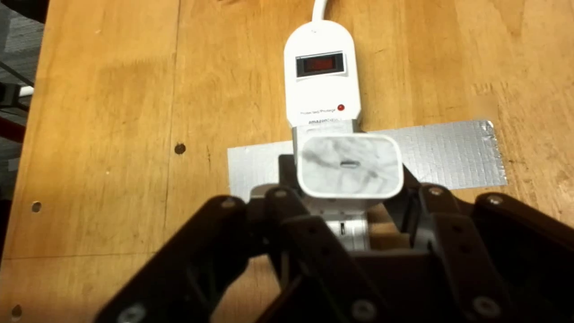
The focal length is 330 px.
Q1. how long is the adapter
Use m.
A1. I make the adapter about 0.045 m.

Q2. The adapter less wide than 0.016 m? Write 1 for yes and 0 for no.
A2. 0

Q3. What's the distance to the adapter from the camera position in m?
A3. Roughly 0.140 m from the viewpoint.

